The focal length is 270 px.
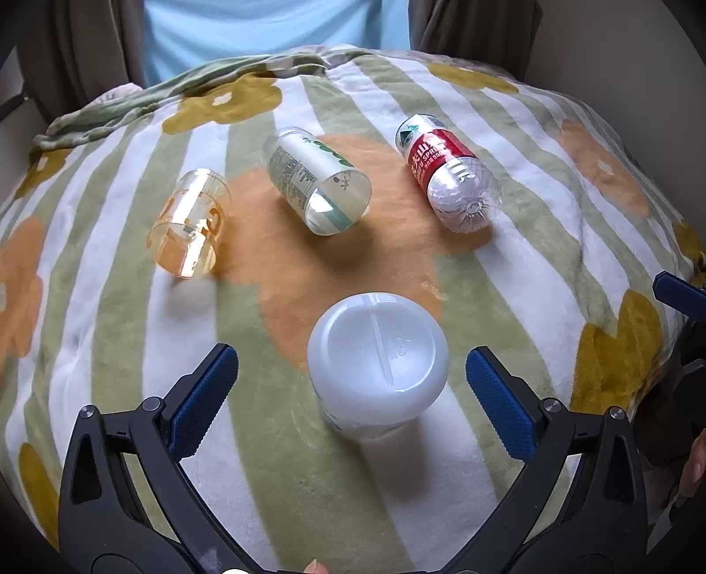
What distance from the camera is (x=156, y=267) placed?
178 mm

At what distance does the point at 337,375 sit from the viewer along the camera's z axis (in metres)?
0.089

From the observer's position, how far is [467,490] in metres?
0.109

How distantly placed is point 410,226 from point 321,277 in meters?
0.083

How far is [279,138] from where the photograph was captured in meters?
0.203

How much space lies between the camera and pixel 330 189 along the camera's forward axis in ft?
0.575

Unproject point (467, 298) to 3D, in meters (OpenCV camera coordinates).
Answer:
(0.080, 0.017, 0.180)

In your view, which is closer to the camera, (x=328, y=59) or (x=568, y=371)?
(x=568, y=371)

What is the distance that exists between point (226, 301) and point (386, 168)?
7.44 inches

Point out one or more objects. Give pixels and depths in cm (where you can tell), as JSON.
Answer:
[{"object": "blanket", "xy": [551, 198], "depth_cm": 24.2}, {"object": "amber clear cup", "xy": [190, 224]}, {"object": "red-labelled cut bottle", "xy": [448, 172], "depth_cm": 19.8}, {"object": "white plastic cup", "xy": [377, 359]}]

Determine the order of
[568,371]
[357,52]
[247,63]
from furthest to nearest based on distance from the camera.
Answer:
1. [357,52]
2. [247,63]
3. [568,371]

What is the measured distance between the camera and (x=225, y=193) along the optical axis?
0.196 meters

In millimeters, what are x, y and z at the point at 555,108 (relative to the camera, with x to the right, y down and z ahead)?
(466, -385, 409)

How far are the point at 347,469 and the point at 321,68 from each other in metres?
0.625

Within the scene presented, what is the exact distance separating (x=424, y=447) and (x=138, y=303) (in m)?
0.217

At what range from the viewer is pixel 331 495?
0.108 meters

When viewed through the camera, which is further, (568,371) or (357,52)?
(357,52)

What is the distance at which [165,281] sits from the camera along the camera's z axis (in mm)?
171
